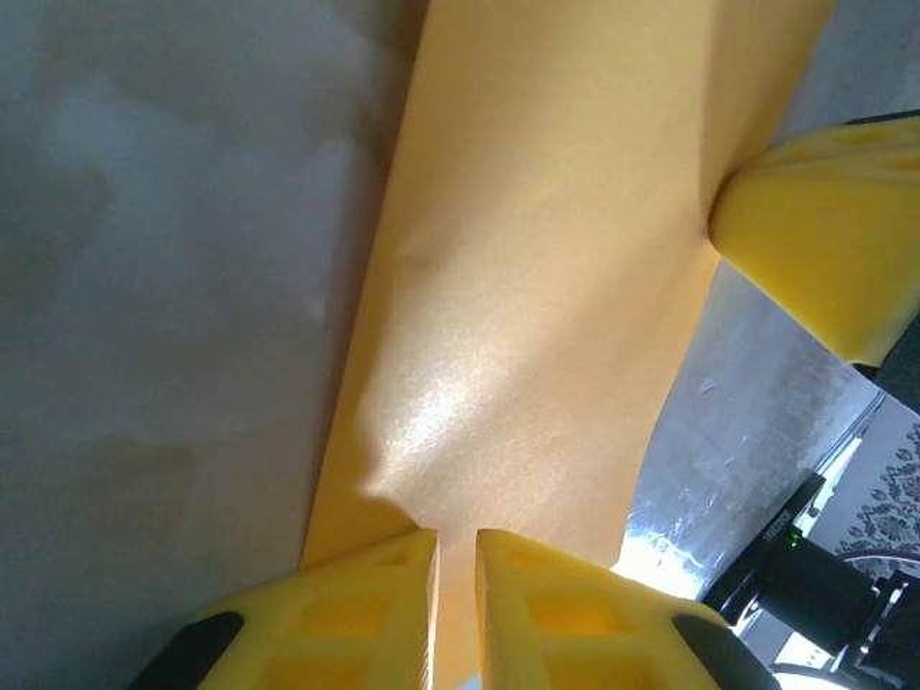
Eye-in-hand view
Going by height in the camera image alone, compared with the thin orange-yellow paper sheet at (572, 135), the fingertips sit lower.
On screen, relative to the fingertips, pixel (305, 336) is higher.
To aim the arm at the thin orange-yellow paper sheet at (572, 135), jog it 15 millimeters to the right and 65 millimeters up.
